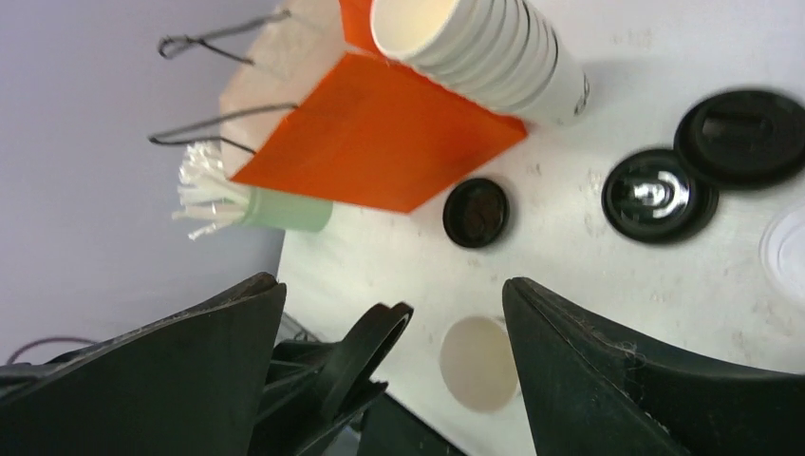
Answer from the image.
When the black lid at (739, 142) is moved to the cup, is the motion up or down in the image?
down

Answer right or left: which side of the gripper is the cup on in the image?
right

To line the gripper up with the black lid along the image's horizontal axis, should it move left or right?
right

